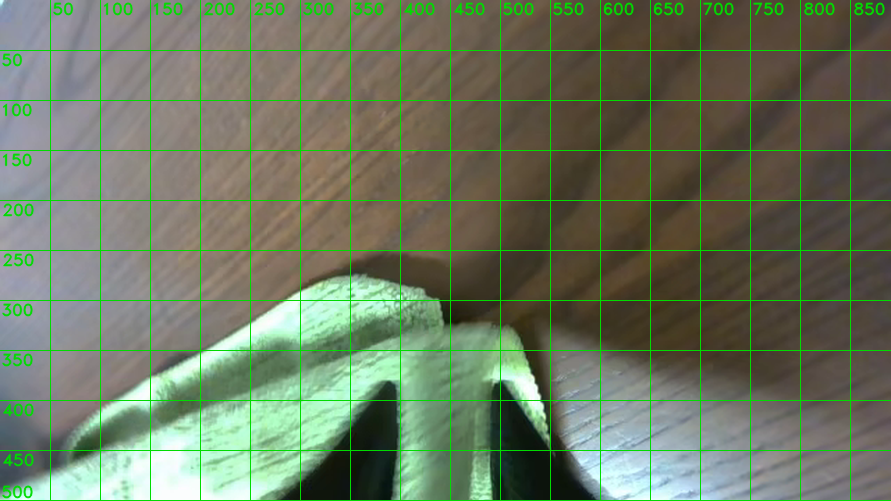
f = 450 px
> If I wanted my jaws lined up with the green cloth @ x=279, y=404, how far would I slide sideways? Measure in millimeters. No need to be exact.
60 mm left, approximately.
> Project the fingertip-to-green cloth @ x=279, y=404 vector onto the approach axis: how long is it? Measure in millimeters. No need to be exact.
56 mm more.
